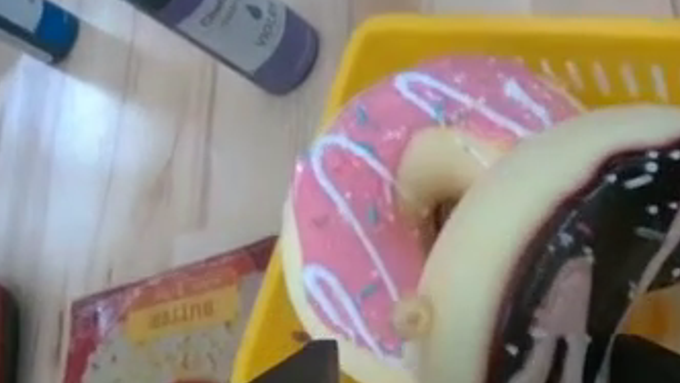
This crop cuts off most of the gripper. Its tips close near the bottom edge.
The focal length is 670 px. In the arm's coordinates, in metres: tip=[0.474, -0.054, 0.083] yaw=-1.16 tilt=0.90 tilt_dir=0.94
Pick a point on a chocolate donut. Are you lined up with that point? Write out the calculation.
Chocolate donut: at (574, 265)
Spot straight below the gripper: (483, 366)
Gap right in the picture ≈ 0.020 m
Gap up in the picture ≈ 0.011 m
Picture right, in the arm's axes = (cos(yaw), sin(yaw)) = (cos(-1.16), sin(-1.16)) = (0.399, -0.917)
Picture up, in the arm's axes = (-sin(yaw), cos(yaw)) = (0.917, 0.399)
Move = gap right × picture right + gap up × picture up = 0.020 × (0.399, -0.917) + 0.011 × (0.917, 0.399) = (0.018, -0.014) m
Goal = tip + move = (0.474, -0.054) + (0.018, -0.014) = (0.492, -0.068) m
Length of the move = √(0.018² + (-0.014)²) = 0.023 m
Lined up (within 0.02 m)? 0.023 ≥ 0.02, so no
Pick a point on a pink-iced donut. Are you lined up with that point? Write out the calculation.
Pink-iced donut: at (375, 226)
Spot straight below the gripper: (483, 366)
Gap right in the picture ≈ -0.032 m
Gap up in the picture ≈ 0.038 m
Picture right, in the arm's axes = (cos(yaw), sin(yaw)) = (cos(-1.16), sin(-1.16)) = (0.399, -0.917)
Picture up, in the arm's axes = (-sin(yaw), cos(yaw)) = (0.917, 0.399)
Move = gap right × picture right + gap up × picture up = -0.032 × (0.399, -0.917) + 0.038 × (0.917, 0.399) = (0.022, 0.045) m
Goal = tip + move = (0.474, -0.054) + (0.022, 0.045) = (0.496, -0.009) m
Length of the move = √(0.022² + 0.045²) = 0.050 m
Lined up (within 0.02 m)? 0.050 ≥ 0.02, so no
